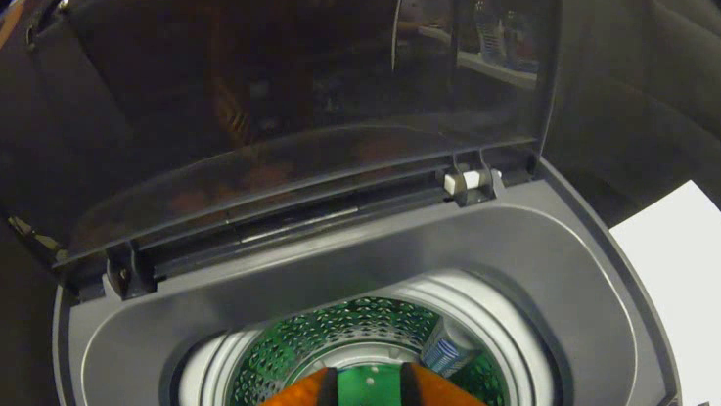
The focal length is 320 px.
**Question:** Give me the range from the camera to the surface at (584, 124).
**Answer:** Estimated at 71.0 centimeters.

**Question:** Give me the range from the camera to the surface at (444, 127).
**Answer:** Estimated at 23.8 centimeters.

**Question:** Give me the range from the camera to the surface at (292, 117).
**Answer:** Estimated at 20.2 centimeters.

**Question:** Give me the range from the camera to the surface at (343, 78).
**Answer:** Estimated at 19.6 centimeters.

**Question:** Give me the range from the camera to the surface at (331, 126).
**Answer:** Estimated at 21.3 centimeters.

